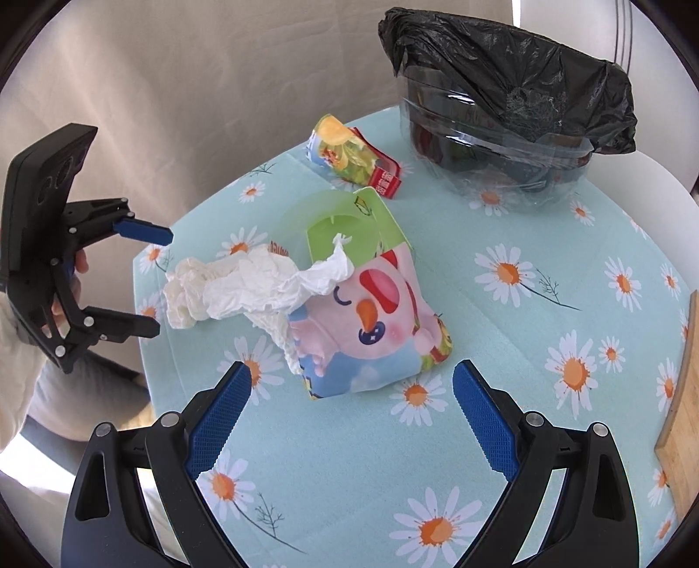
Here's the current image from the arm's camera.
1. Please tell me the depth of the spot at pixel 316,127 as seen from the camera. Measure in cm. Roughly is fine. Leave out the unit.
25
2. What depth would a depth sensor at the camera report for the spot at pixel 227,346? Measure in cm. Roughly is fine. Leave out the unit.
21
3. Depth order question: does the spot at pixel 228,163 come after the spot at pixel 351,134 going away from the camera? Return a boolean.
true
4. What distance separates the spot at pixel 204,321 from the camera? Measure in cm. Roughly is fine. Leave out the unit.
23
5. Guess how far the spot at pixel 477,218 is from the lens. Measure in cm. Roughly is fine. Leave out the unit.
24
6. distance camera the spot at pixel 554,254
Measure in cm. Roughly is fine. Leave out the unit.
20
